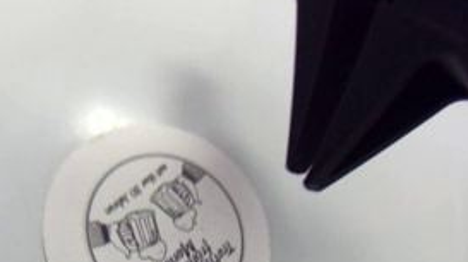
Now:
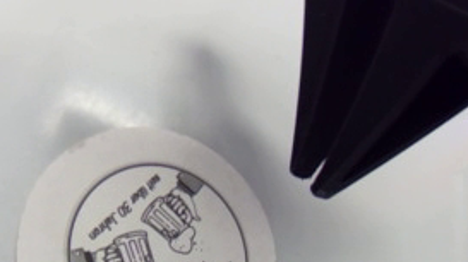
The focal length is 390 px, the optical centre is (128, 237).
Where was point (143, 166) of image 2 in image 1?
[153, 156]
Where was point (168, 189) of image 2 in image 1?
[174, 176]
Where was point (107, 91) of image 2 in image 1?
[122, 95]
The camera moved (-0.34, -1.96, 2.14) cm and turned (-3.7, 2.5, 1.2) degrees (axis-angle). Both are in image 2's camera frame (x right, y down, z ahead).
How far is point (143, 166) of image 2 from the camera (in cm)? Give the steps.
Same point in image 1: (153, 156)
Lens distortion: small
With the camera's turn undone = (153, 156) rotated by (3.7, -2.5, -1.2) degrees = (134, 129)
Disparity in y = 129 - 166 = -37 px
Pixels from centre = 129 - 237 = -108 px
Depth = (focal length * move down - pixels from centre * move ahead) / disparity = (390 * (-1.96) - (-108) * 2.14) / (-37) = (-764.4 - (-231.12)) / (-37) = -533.28 / (-37) = 14.4 cm
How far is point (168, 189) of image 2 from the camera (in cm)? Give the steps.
Same point in image 1: (174, 176)
Lens distortion: small
With the camera's turn undone = (174, 176) rotated by (3.7, -2.5, -1.2) degrees = (156, 149)
Disparity in y = 149 - 189 = -40 px
Pixels from centre = 149 - 237 = -88 px
Depth = (focal length * move down - pixels from centre * move ahead) / disparity = (390 * (-1.96) - (-88) * 2.14) / (-40) = (-764.4 - (-188.32)) / (-40) = -576.08 / (-40) = 14.4 cm
